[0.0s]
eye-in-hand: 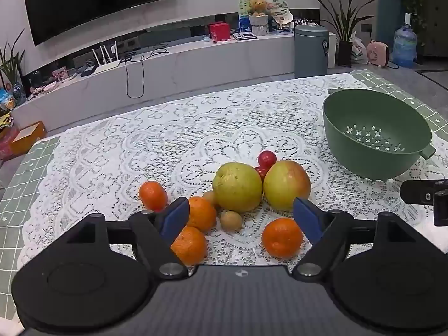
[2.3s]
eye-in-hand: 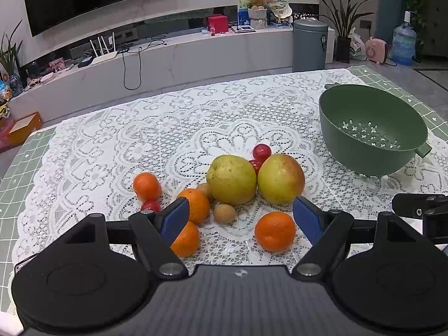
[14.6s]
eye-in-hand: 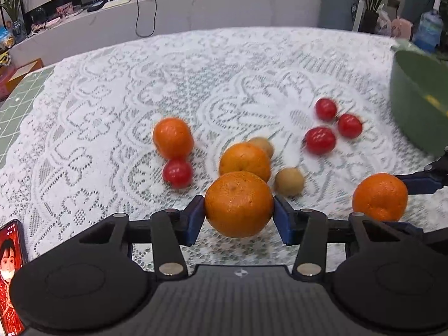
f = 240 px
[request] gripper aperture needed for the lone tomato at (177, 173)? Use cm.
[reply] ~2.8 centimeters.
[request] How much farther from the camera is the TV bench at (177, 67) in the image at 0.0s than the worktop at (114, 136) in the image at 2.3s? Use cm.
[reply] 105.6 centimeters.
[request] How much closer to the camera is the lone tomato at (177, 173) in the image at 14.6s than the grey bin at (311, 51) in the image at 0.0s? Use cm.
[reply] 127.5 centimeters.
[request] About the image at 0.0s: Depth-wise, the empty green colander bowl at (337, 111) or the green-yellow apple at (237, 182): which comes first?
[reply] The green-yellow apple.
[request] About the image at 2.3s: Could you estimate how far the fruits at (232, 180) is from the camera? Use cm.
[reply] ~28.1 centimeters.
